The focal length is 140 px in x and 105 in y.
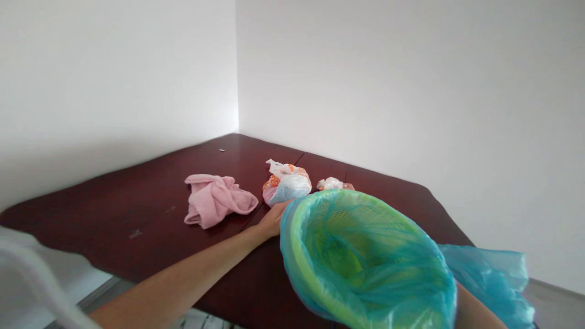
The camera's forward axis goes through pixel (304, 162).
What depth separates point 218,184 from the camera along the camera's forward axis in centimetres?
42.7

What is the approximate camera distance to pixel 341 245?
39.8 cm

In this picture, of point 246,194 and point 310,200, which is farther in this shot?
point 246,194

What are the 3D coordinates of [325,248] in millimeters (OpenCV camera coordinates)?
(59, 317, 393)

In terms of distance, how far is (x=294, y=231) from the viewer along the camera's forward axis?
0.222 m

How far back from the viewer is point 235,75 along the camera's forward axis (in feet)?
2.520

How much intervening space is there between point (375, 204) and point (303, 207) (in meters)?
0.186

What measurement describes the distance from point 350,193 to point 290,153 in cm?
57.3

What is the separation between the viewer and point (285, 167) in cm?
59.8

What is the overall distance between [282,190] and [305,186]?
0.085 m

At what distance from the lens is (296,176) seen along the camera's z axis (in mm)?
497

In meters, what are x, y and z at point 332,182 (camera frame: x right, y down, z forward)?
(0.099, 0.097, 0.515)

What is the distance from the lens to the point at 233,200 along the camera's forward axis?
40.0 cm

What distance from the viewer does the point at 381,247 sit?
1.020 ft

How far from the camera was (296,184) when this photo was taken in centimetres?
47.6

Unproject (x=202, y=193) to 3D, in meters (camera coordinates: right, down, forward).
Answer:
(-0.290, 0.117, 0.404)

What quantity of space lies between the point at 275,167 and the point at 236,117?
65.5cm

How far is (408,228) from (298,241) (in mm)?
240

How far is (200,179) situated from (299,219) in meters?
0.410
